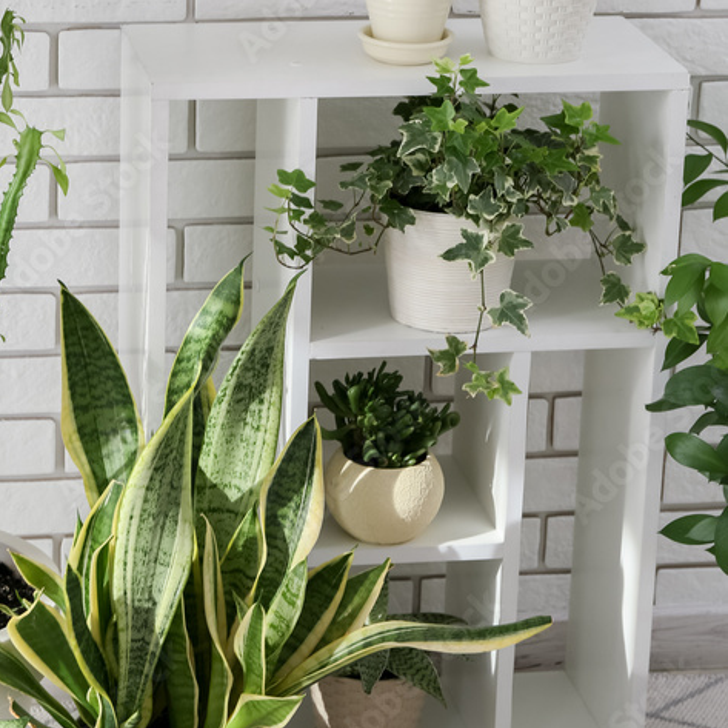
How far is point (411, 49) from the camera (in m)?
2.942
